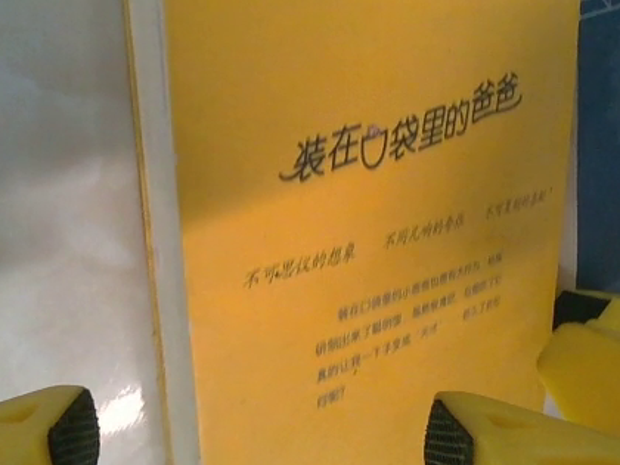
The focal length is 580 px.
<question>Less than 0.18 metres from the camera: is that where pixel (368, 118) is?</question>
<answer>yes</answer>
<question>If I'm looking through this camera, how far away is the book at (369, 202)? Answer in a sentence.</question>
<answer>The book at (369, 202) has a depth from the camera of 0.144 metres.</answer>
